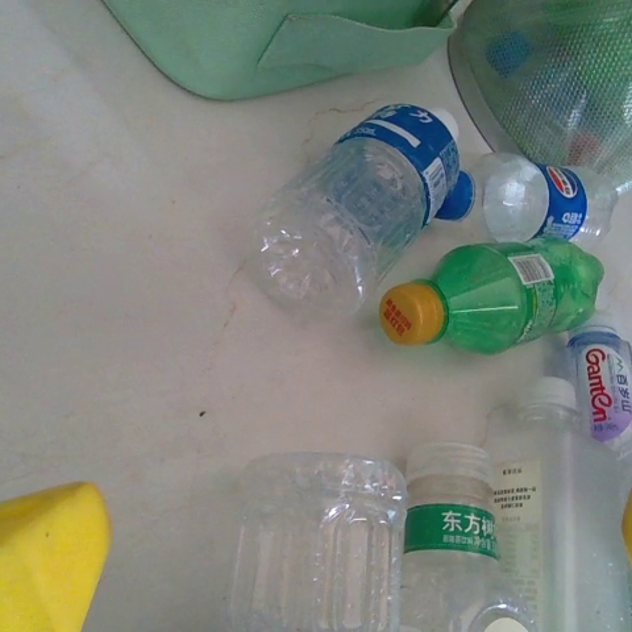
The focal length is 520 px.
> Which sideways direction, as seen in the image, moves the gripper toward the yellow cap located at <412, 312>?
right
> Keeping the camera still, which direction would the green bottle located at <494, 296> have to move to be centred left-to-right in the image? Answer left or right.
left
